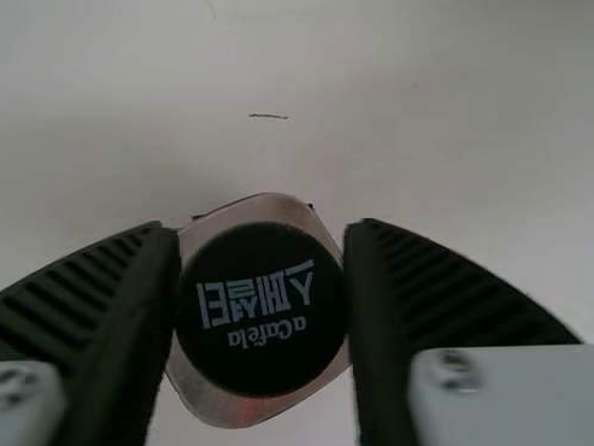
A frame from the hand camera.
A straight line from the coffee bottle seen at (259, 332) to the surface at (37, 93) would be 0.225 metres long.
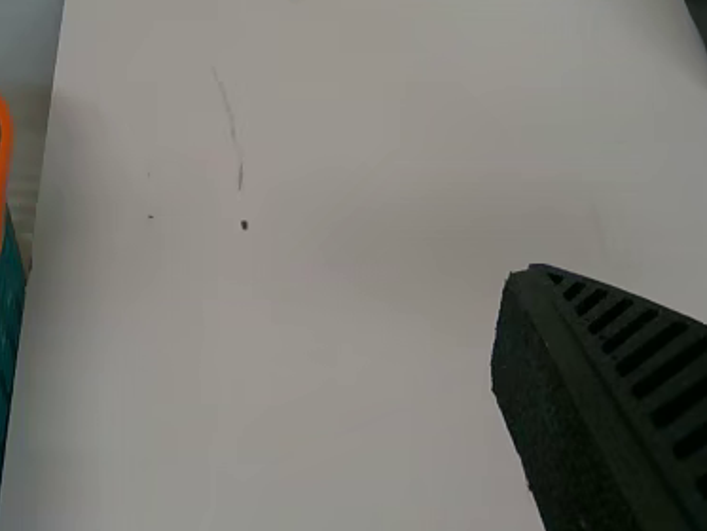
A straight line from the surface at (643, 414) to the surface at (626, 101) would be 0.492 metres long.
